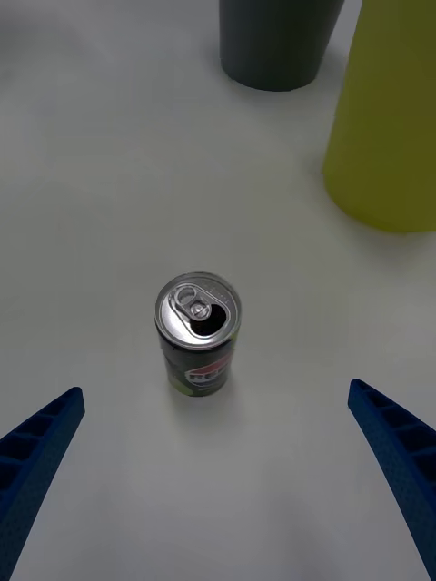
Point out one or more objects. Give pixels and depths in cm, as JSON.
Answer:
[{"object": "green bin", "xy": [386, 119], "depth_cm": 30.0}, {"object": "gray bin", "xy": [273, 41], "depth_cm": 46.7}, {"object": "can", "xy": [199, 333], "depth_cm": 20.3}]

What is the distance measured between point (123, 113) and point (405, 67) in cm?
34.4

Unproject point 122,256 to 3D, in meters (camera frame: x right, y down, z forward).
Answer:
(-0.089, -0.036, 0.346)

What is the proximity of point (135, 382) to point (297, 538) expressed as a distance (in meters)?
0.157

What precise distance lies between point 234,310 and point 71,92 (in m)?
0.451

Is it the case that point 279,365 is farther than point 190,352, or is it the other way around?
point 279,365

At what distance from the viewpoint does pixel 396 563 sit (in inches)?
9.07

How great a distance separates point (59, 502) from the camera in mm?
235

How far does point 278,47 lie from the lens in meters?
0.474

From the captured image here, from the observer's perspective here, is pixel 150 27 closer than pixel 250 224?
No

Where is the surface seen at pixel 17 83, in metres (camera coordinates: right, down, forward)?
(-0.273, -0.291, 0.490)

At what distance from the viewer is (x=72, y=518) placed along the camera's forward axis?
231 mm

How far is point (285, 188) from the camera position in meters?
0.416

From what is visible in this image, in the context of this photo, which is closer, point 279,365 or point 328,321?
point 279,365

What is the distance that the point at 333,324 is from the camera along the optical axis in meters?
0.323

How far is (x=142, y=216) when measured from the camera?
37.5cm

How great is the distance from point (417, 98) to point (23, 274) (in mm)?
362

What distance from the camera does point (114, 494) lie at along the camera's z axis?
240mm
